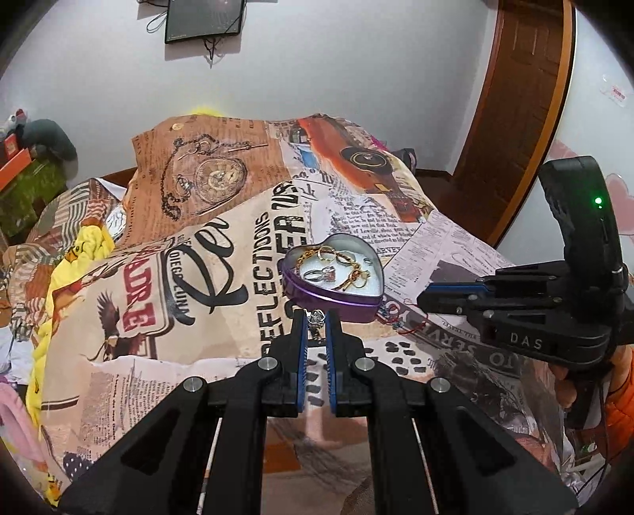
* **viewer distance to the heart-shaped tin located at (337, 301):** 21.1 centimeters
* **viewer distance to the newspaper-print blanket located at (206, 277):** 26.0 centimeters
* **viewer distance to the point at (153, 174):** 46.6 centimeters
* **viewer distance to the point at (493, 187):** 154.7 centimeters
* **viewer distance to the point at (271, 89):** 113.5 centimeters
